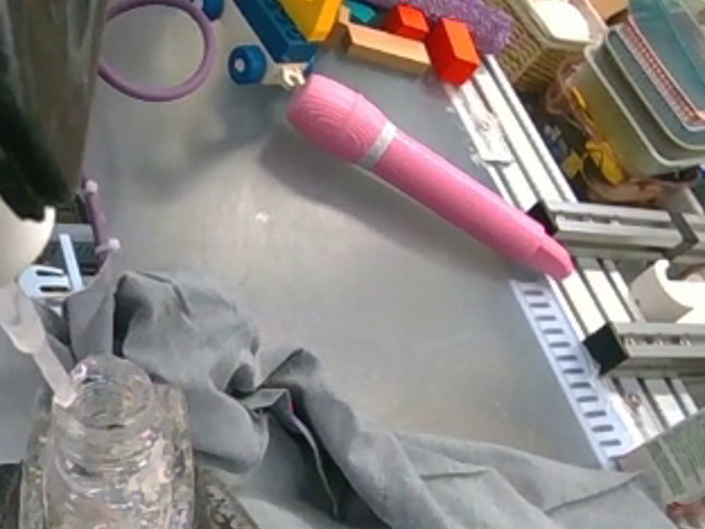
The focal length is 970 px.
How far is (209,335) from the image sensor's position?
1.329 ft

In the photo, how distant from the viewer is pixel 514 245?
0.735m

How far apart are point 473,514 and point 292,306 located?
0.581 feet

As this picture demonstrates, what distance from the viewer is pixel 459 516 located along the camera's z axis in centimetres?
49.6

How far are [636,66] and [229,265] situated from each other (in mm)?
2056

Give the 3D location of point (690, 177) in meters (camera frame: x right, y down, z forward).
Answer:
(0.793, -0.201, 2.654)

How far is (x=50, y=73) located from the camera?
68 millimetres

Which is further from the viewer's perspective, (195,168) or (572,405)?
(572,405)

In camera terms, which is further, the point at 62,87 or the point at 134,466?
the point at 134,466

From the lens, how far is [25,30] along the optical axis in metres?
0.064

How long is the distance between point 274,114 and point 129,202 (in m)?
0.168

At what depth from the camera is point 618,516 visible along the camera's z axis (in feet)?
2.012

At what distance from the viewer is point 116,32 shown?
2.227 ft

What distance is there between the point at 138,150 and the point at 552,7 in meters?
2.294

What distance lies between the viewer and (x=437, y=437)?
22.86 inches

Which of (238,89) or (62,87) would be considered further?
(238,89)

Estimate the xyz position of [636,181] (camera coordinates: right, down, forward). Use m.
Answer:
(0.641, -0.185, 2.535)
